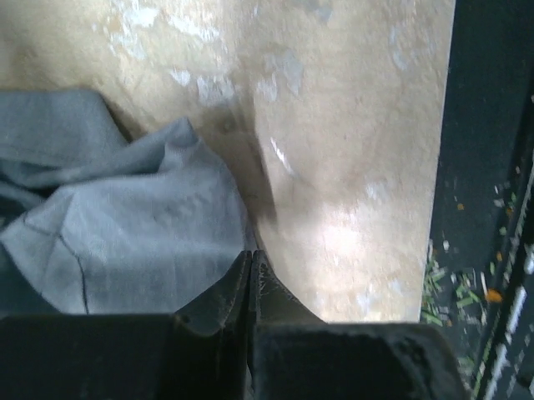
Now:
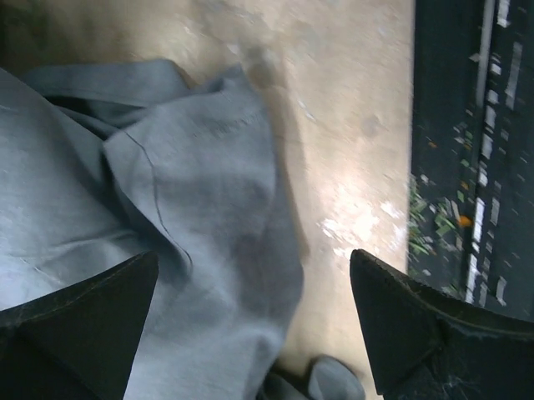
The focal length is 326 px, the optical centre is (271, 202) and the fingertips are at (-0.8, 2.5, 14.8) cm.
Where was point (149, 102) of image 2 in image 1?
[66, 159]
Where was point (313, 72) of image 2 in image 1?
[295, 114]
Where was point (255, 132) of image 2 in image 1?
[216, 209]
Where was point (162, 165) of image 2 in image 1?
[90, 255]
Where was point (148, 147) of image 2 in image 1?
[67, 234]
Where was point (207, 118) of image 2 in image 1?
[147, 201]
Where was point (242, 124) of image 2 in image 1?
[197, 201]
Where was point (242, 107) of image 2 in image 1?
[196, 179]
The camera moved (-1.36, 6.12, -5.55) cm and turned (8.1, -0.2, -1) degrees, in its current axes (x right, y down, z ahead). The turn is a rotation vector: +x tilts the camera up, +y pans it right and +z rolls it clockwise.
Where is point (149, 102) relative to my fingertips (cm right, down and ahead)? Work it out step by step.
In image 1: (66, 159)
Lens distortion: small
With the camera's turn undone = (66, 159) rotated by (-8.1, 0.2, 1) degrees = (70, 202)
Parallax in y = 202 - 102 = 100 px
Pixels from centre = 202 - 202 = 0 px
Depth = (focal length * move down - pixels from centre * move ahead) / parallax = (326 * 6.12 - 0 * (-5.55)) / 100 = (1995.12 - 0) / 100 = 1995.12 / 100 = 20.0 cm
Right of the camera = (x - centre x) * depth / focal length = (149 - 271) * 20.0 / 326 = -7.5 cm
Down from the camera = (y - centre y) * depth / focal length = (102 - 202) * 20.0 / 326 = -6.1 cm
Offset = (right, down, depth) - fingertips = (-7.5, -6.1, 20.0) - (-0.8, 2.5, 14.8) = (-6.7, -8.6, 5.2) cm
Would closing now pinch that exact spot? no
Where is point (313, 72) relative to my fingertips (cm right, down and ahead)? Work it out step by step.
In image 1: (295, 114)
Lens distortion: small
With the camera's turn undone = (295, 114) rotated by (-8.1, 0.2, 1) degrees = (297, 162)
Parallax in y = 162 - 72 = 90 px
Pixels from centre = 162 - 202 = -40 px
Depth = (focal length * move down - pixels from centre * move ahead) / parallax = (326 * 6.12 - (-40) * (-5.55)) / 90 = (1995.12 - 222) / 90 = 1773.12 / 90 = 19.7 cm
Right of the camera = (x - centre x) * depth / focal length = (313 - 271) * 19.7 / 326 = 2.5 cm
Down from the camera = (y - centre y) * depth / focal length = (72 - 202) * 19.7 / 326 = -7.9 cm
Offset = (right, down, depth) - fingertips = (2.5, -7.9, 19.7) - (-0.8, 2.5, 14.8) = (3.3, -10.4, 4.9) cm
Would closing now pinch that exact spot? no
